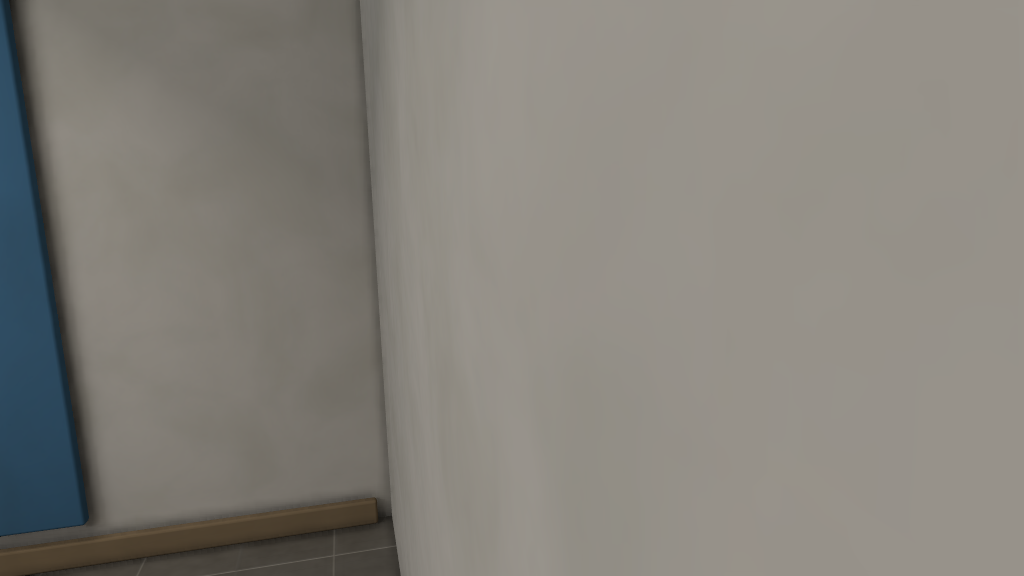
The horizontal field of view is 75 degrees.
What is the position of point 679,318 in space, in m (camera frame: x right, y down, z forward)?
(0.049, 0.009, 0.195)

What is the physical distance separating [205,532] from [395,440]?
89.8cm

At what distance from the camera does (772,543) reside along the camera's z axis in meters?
0.16

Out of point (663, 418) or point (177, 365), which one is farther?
point (177, 365)

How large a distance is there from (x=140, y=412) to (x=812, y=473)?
94.07 inches

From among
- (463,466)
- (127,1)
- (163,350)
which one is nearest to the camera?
(463,466)

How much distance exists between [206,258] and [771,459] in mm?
2211

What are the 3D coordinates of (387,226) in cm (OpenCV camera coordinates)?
(-28.1, -13.9, 151.1)

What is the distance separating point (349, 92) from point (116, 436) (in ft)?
4.35

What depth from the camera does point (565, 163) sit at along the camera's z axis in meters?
0.28

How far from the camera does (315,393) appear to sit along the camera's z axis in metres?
2.27

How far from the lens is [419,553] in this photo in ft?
4.10

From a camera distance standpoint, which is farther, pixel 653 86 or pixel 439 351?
pixel 439 351

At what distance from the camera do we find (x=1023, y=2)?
92mm

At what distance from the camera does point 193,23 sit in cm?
198.8

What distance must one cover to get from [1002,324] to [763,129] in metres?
0.07

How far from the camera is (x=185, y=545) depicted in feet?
7.25

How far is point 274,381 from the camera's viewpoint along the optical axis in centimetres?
223.0

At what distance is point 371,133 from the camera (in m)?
1.94

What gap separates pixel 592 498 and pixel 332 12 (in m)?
2.11

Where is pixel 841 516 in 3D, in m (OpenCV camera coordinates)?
(0.066, 0.046, 0.135)

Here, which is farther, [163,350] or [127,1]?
[163,350]

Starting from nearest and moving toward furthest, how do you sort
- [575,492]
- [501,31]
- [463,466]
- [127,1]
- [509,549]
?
[575,492] → [501,31] → [509,549] → [463,466] → [127,1]
